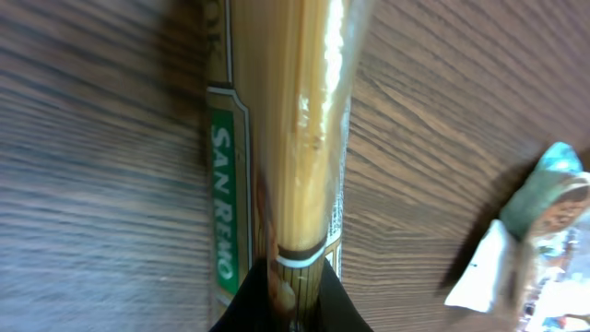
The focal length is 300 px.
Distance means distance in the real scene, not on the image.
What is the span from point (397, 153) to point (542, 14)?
15.5cm

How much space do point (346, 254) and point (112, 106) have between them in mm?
143

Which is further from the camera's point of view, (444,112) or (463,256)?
(463,256)

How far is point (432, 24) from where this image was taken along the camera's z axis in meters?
0.162

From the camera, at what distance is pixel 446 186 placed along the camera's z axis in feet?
0.694

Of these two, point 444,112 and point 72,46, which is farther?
point 444,112

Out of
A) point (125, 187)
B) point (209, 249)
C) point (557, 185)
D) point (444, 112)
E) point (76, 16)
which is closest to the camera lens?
point (76, 16)

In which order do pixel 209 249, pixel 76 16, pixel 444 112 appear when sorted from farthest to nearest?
1. pixel 444 112
2. pixel 209 249
3. pixel 76 16

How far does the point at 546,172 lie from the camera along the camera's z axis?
249 millimetres

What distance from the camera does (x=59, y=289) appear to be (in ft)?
0.360

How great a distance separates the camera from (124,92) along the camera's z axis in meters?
0.102

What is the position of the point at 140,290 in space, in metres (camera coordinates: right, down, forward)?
(-0.064, 0.053, 0.125)

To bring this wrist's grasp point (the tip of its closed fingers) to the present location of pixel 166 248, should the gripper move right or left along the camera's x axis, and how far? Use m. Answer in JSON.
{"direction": "left", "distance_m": 0.053}

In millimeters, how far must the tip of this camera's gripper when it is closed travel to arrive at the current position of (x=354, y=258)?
101

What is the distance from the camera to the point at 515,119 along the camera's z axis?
0.761 ft

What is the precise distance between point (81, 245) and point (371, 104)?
0.466 ft

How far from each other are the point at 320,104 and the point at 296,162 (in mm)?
14

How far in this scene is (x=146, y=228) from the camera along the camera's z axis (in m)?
0.119

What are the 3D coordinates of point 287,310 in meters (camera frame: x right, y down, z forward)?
(-0.001, 0.034, 0.069)

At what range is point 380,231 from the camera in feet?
0.623

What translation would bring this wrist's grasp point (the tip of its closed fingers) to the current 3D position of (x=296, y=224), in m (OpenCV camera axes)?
(0.001, -0.021, -0.024)

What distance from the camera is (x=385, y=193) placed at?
0.182 m

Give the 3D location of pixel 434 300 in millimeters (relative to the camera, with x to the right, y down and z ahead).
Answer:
(120, 114, 250)

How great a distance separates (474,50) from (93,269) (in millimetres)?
231

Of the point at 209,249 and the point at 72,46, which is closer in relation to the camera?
the point at 72,46

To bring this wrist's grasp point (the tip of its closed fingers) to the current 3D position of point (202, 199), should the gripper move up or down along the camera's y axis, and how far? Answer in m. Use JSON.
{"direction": "up", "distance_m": 0.020}

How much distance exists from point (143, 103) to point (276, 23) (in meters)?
0.066
